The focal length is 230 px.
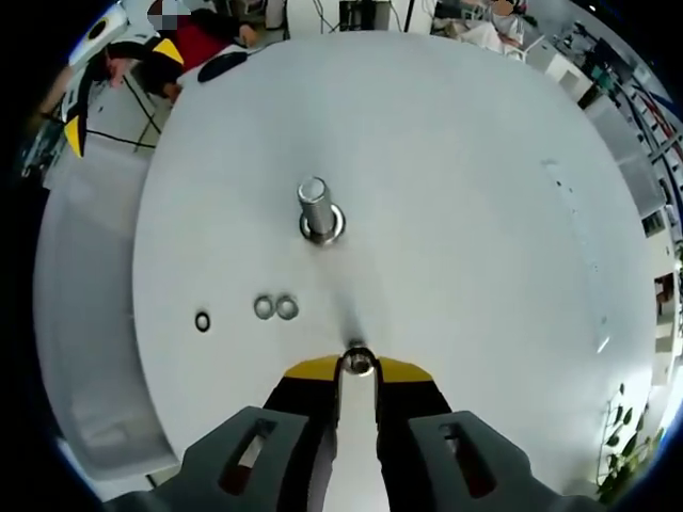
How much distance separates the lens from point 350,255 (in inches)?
7.18

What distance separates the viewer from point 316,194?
123 mm

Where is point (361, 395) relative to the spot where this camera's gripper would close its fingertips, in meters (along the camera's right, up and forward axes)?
(0.005, -0.043, 0.030)

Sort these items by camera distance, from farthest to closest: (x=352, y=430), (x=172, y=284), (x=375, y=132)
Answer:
(x=375, y=132) > (x=172, y=284) > (x=352, y=430)

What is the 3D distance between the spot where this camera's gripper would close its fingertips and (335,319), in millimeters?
50

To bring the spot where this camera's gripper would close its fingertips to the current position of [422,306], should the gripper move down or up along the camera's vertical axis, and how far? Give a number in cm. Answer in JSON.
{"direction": "up", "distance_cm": 2.5}

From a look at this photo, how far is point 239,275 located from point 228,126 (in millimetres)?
203

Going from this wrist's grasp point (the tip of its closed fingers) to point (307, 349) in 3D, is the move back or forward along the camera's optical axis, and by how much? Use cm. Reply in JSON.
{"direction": "forward", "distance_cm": 3.9}

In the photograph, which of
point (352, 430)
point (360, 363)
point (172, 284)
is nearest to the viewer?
point (360, 363)

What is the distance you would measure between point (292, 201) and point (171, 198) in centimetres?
16.2

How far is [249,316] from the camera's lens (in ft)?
0.559

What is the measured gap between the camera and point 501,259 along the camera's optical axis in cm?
18.2

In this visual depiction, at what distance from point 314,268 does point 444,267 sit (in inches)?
4.27

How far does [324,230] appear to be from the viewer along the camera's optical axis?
0.541 feet

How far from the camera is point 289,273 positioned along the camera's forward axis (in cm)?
17.9

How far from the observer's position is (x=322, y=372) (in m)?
0.087

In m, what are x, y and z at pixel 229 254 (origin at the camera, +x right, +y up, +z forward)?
(-0.107, 0.006, 0.183)

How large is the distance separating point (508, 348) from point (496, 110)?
339mm

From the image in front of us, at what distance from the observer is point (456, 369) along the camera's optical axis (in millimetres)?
160

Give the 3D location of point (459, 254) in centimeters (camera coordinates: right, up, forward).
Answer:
(9.6, 0.6, 18.3)

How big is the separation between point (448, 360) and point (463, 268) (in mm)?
80

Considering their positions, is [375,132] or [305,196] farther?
[375,132]

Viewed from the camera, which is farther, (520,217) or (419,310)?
(520,217)

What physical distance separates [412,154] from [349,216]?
0.098m

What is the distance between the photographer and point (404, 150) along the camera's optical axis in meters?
0.210

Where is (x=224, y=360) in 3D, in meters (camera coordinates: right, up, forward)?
(-0.108, -0.085, 0.161)

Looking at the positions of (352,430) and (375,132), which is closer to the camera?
(352,430)
